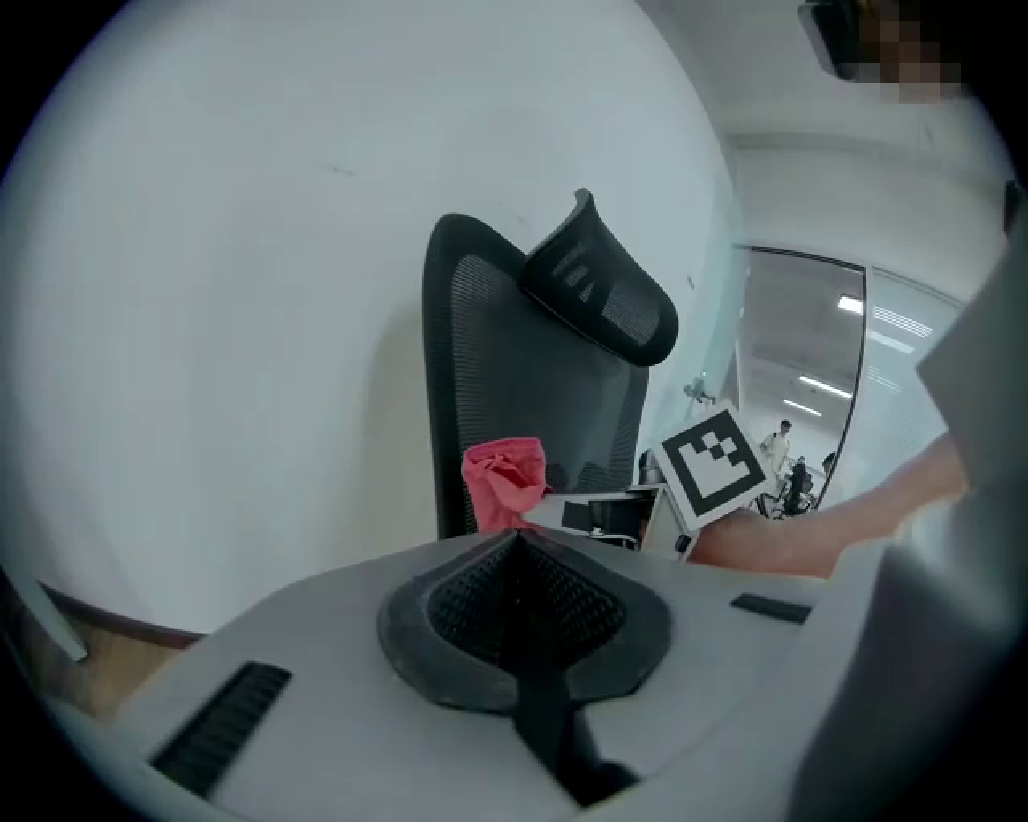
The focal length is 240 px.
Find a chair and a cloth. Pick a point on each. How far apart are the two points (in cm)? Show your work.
Chair: pixel (516, 386), depth ≈ 29.5 cm
Cloth: pixel (501, 477), depth ≈ 19.6 cm
Gap in the image plane ≈ 8.7 cm
Depth gap = 29.5 - 19.6 = 9.9 cm
Straight-line distance = √(gap in the image plane² + depth gap²) = √(8.7² + 9.9²) = 13.2 cm
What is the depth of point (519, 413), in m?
0.299
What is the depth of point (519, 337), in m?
0.296
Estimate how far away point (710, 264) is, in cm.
86.8
